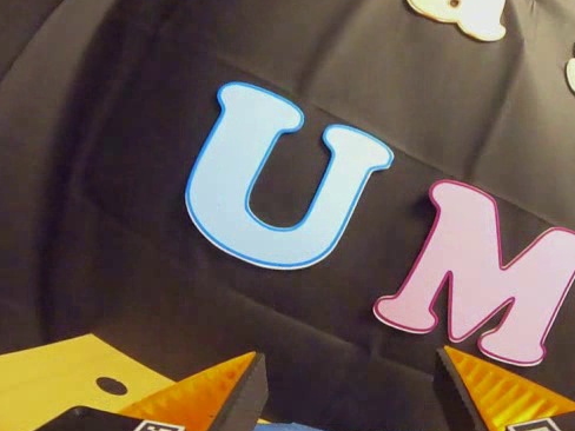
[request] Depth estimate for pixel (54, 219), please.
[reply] 0.703 m.
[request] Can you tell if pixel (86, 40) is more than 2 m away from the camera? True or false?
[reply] false
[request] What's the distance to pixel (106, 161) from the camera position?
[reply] About 0.698 m.
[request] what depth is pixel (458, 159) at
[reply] 0.614 m or so.
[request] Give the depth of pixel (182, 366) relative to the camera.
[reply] I'd estimate 0.644 m.
